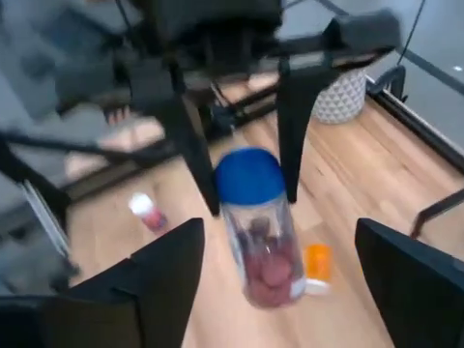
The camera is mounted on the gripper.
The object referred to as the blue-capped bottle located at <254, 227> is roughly 9.3 centimeters long.
